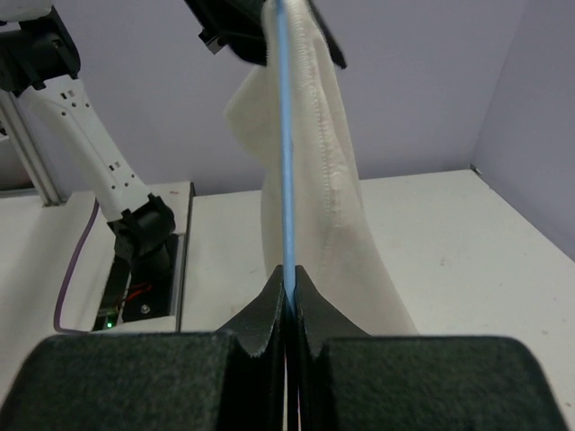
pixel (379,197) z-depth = 81.4 centimetres
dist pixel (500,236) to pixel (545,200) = 13.8 centimetres
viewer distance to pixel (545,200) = 73.4 centimetres
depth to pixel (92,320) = 54.3 centimetres
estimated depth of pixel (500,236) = 70.5 centimetres
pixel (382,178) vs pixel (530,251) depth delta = 27.3 centimetres
